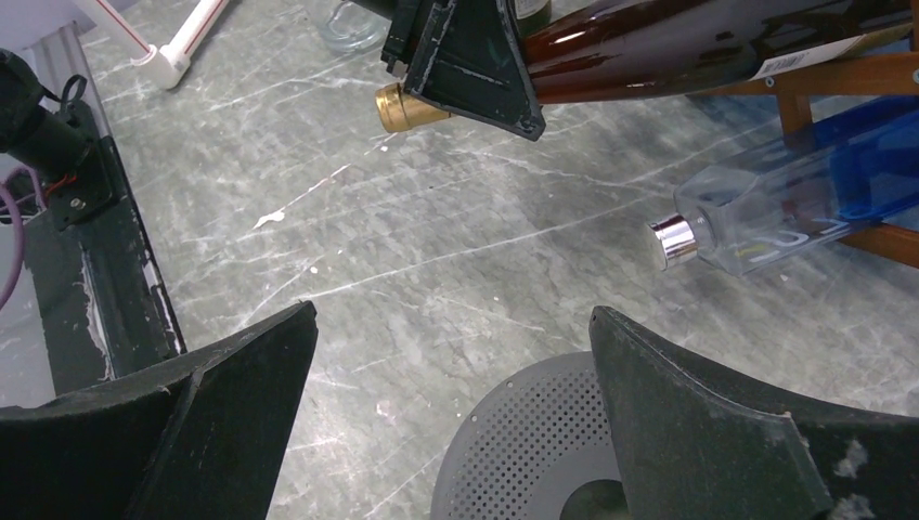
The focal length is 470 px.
Comparing the grey spool at (531, 446) with the rack at (882, 75), which one lies farther from the fingertips of the gripper? Answer: rack
The grey spool at (531, 446) is where the bottle at (812, 186) has to end up. Which way does it move, left or right? Answer: left
Should the grey spool at (531, 446) go down or up in the frame in order to reach the bottle at (812, 186)? Answer: up
